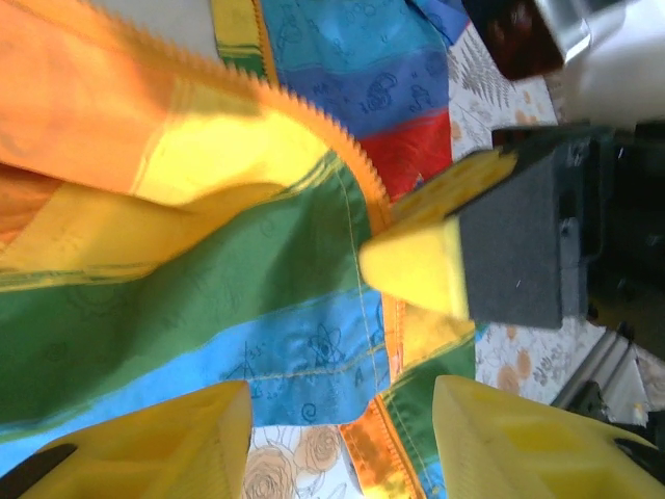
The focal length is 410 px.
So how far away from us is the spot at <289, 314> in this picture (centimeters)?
About 16.4 cm
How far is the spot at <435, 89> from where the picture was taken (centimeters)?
About 32.9 cm
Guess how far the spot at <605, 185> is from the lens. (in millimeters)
About 126 mm
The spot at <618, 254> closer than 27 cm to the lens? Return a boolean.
True
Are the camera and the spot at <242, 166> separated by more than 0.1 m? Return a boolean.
True
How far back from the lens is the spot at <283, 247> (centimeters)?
About 16.5 cm
